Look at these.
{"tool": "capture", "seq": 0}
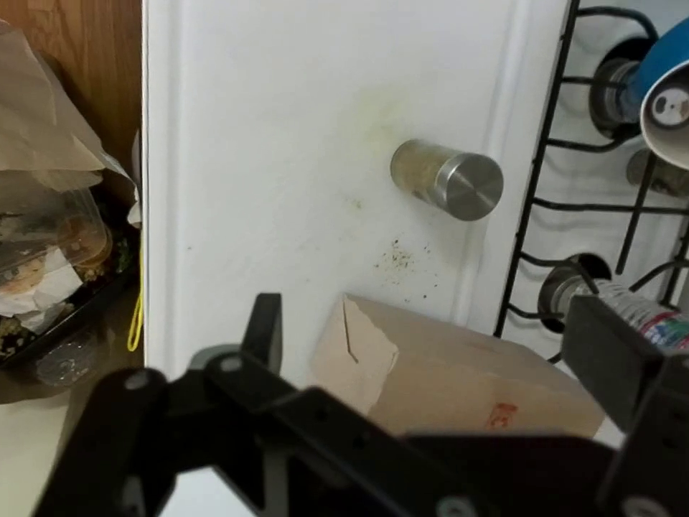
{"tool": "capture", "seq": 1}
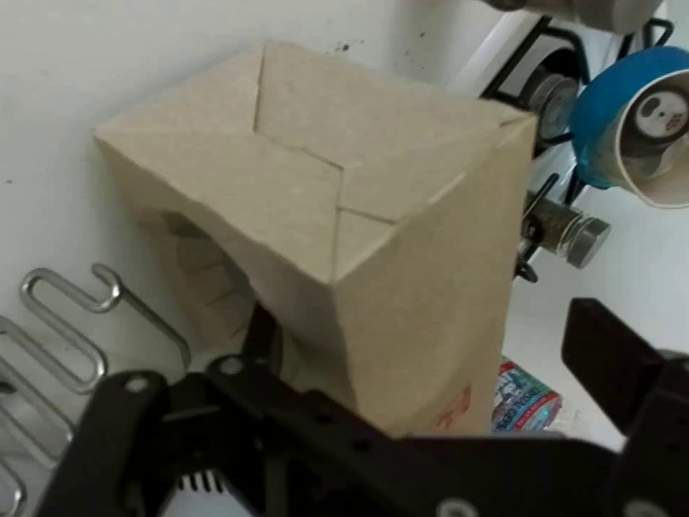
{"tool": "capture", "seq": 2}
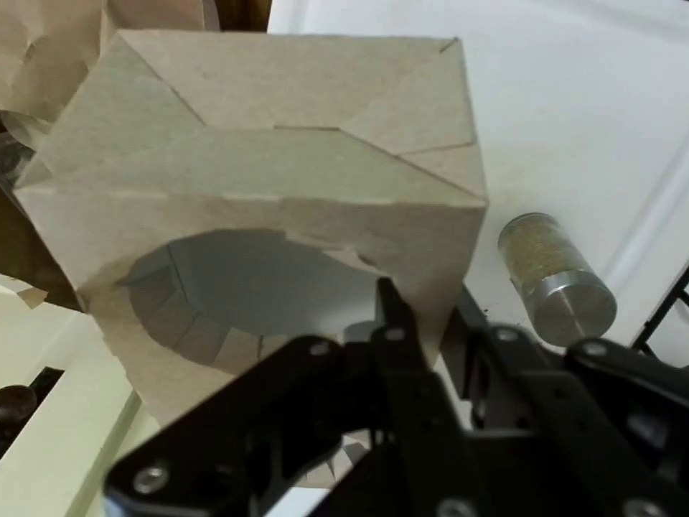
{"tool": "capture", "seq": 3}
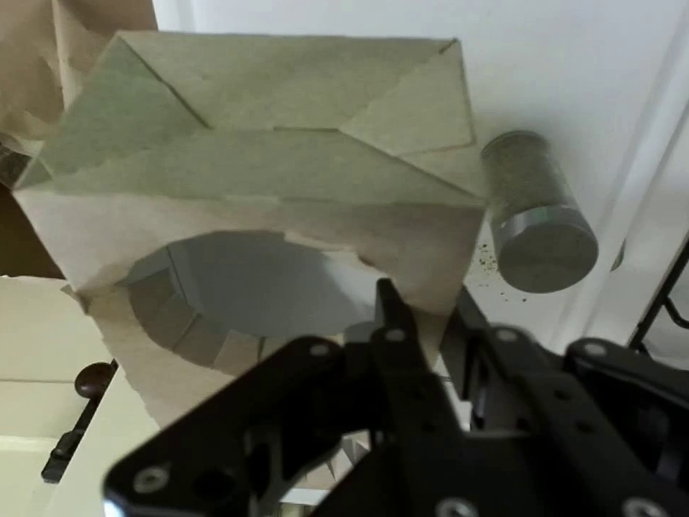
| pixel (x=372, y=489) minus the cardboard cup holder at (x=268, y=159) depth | -5 centimetres |
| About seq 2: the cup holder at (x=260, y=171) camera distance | 12 centimetres |
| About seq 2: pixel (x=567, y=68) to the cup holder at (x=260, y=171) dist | 26 centimetres |
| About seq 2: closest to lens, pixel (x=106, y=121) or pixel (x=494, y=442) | Pixel (x=494, y=442) |
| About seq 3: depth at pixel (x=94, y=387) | 71 centimetres |
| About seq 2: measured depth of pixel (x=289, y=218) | 12 centimetres |
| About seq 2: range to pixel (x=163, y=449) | 9 centimetres |
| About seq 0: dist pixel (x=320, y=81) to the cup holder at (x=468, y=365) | 23 centimetres |
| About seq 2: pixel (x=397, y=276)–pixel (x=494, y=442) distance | 5 centimetres |
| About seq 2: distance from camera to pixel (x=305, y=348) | 12 centimetres |
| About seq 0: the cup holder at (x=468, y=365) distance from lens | 38 centimetres |
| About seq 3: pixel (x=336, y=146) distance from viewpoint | 13 centimetres |
